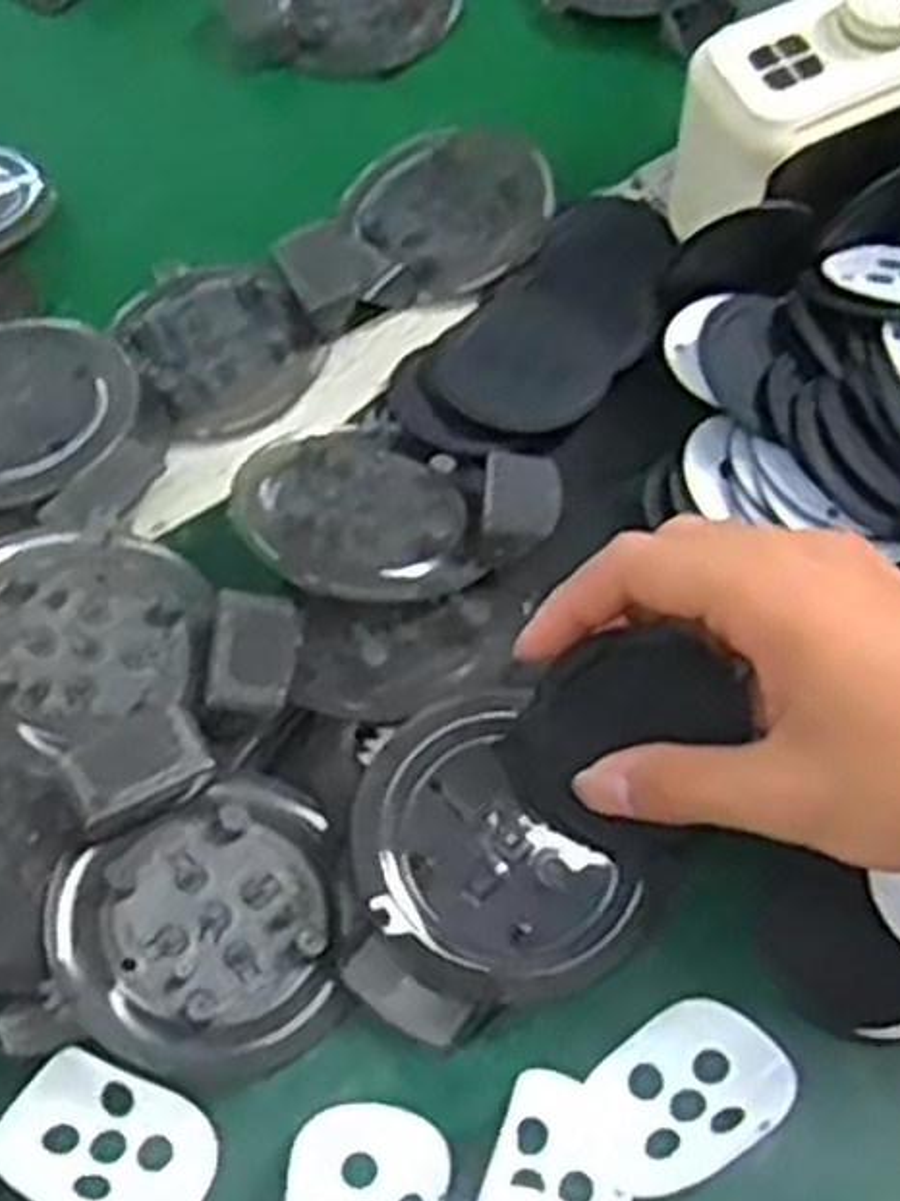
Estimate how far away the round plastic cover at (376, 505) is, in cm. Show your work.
Edge pixels: (233, 480), (555, 530)
Physical size ≈ 10.8 cm
Size in the image = sqrt((555 - 233)^2 + (530 - 480)^2) = 326 px
Focal length ≈ 1370 px
Depth = focal length * physical size / size in the image = 1370 * 10.8 / 326 = 45.4 cm
